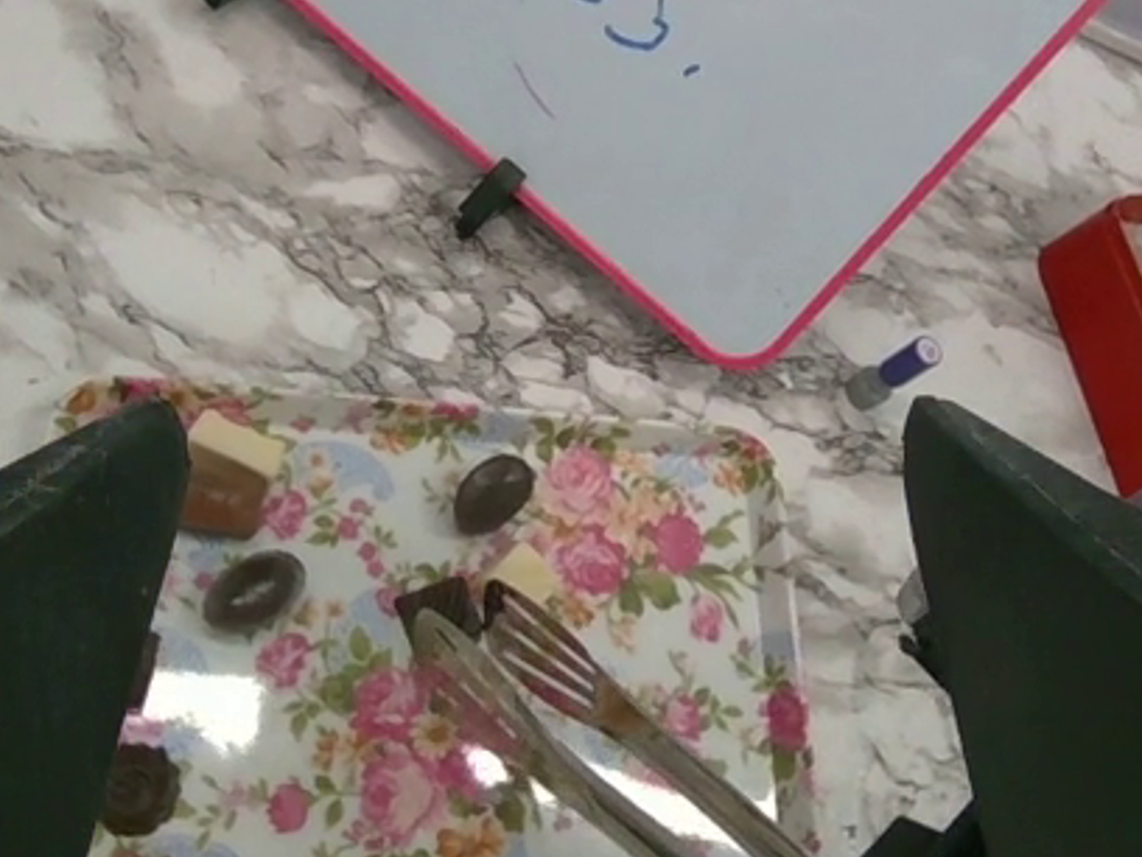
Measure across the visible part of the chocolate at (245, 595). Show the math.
True size ≈ 3.6 cm
Opposite edges: (208, 621), (297, 562)
Size in the image = √((297 − 208)² + (621 − 562)²) = 107 px
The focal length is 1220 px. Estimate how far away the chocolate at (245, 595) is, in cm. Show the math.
Depth = focal length × true size / size in the image = 1220 × 3.6 / 107 = 41.0 cm
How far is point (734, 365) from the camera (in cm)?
52.5
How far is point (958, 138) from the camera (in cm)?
49.0
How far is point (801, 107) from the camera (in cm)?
50.0
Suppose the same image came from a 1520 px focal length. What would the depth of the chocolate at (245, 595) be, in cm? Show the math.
Depth = focal length × true size / size in the image = 1520 × 3.6 / 107 = 51.1 cm
